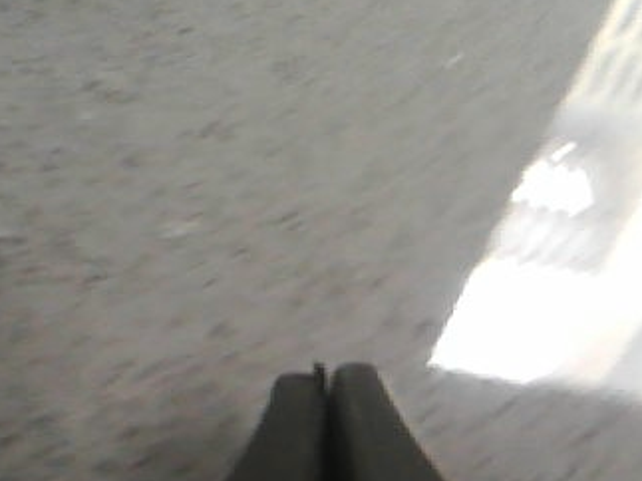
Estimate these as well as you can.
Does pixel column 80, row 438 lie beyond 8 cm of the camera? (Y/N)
Y
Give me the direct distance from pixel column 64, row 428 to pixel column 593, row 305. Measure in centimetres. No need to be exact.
around 12 cm
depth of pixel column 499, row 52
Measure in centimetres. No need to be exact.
around 30 cm
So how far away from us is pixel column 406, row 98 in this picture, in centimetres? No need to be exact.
around 27 cm
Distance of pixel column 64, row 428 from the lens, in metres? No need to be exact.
around 0.16 m
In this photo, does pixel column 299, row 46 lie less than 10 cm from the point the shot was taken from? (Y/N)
N
